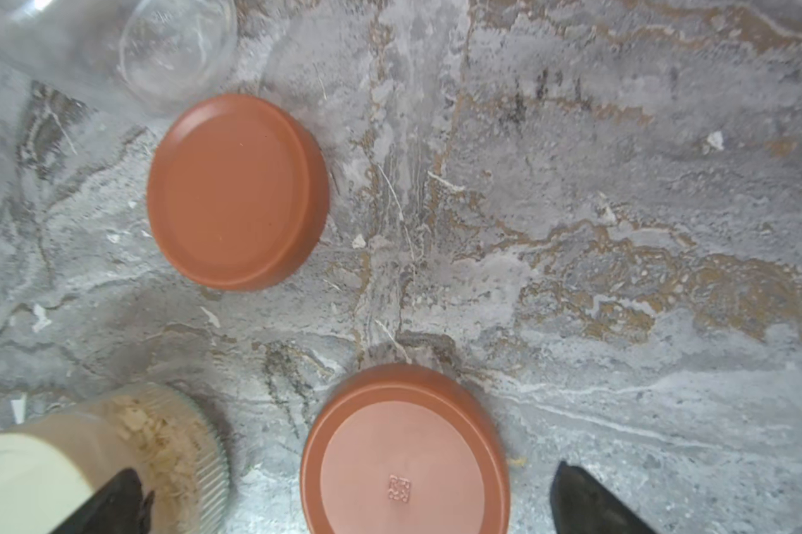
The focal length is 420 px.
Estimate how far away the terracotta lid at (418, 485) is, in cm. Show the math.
Real span ≈ 8.2 cm
Opposite edges: (302, 498), (507, 476)
Span in the image = √((507 − 302)² + (498 − 476)²) = 206 px
Distance from the camera = focal length × real span / span in the image = 420 × 8.2 / 206 = 16.7 cm
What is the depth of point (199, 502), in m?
0.172
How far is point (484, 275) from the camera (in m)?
0.181
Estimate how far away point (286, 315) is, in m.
0.201
